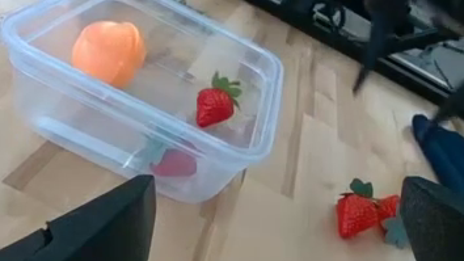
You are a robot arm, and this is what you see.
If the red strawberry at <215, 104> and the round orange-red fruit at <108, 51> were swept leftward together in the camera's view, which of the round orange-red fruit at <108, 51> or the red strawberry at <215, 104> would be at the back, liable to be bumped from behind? the red strawberry
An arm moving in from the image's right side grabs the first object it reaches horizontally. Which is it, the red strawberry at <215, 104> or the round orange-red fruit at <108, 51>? the red strawberry
